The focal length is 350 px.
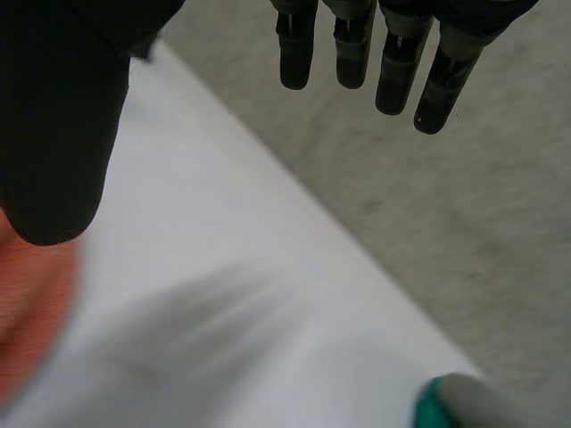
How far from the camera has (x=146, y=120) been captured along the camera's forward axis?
47.2 cm

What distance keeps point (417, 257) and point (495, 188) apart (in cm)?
16.9

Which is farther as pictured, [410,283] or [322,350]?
[410,283]

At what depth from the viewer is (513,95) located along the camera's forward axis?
0.54 meters

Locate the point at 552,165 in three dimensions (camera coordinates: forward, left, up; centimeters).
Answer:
(52.1, -40.5, 6.9)

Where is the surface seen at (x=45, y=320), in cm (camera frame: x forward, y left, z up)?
(20.6, 14.0, -6.5)

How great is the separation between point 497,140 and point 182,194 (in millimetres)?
486

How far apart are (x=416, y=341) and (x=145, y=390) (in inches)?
16.57

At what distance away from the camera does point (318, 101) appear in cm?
67.9

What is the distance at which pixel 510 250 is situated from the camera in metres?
0.56

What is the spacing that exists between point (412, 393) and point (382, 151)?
1.296 feet

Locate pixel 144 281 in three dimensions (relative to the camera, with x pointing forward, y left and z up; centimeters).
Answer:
(27.4, 10.8, -5.5)

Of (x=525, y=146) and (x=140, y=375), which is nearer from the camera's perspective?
(x=140, y=375)

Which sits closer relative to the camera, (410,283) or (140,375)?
(140,375)

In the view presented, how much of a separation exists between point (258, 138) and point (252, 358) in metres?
0.54

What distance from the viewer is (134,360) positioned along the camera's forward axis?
222mm

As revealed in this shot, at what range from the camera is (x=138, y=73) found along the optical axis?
0.58 m

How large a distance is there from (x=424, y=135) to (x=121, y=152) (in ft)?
1.56

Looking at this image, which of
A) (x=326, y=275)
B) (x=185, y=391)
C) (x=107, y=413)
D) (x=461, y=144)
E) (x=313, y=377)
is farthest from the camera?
(x=461, y=144)

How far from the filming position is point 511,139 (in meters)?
0.54

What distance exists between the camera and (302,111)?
27.43 inches

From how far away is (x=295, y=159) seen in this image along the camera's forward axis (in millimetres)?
713

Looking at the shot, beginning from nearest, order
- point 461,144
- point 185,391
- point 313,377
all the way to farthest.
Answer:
point 185,391 → point 313,377 → point 461,144
